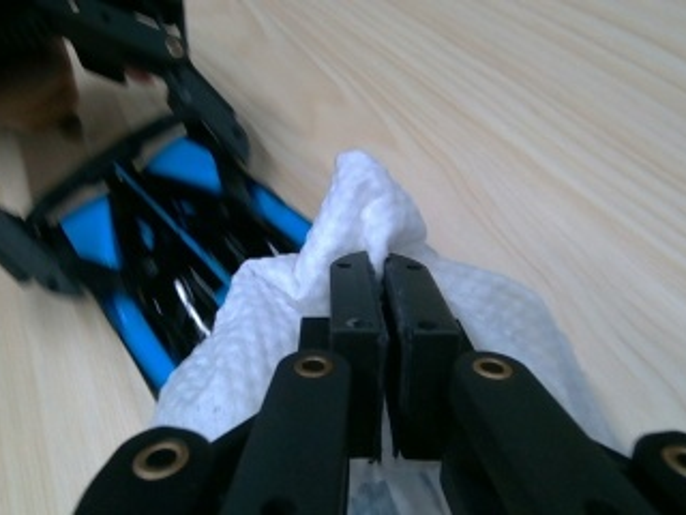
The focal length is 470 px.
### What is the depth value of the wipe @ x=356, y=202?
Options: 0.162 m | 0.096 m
0.096 m

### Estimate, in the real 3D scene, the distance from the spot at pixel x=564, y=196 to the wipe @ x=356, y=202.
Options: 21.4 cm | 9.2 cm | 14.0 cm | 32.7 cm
9.2 cm

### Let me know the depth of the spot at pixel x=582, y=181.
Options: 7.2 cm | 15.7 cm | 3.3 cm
15.7 cm

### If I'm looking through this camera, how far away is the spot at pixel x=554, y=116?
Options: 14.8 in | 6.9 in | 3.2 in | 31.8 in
6.9 in

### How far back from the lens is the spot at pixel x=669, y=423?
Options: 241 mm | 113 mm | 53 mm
113 mm

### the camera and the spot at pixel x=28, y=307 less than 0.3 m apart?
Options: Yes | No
Yes

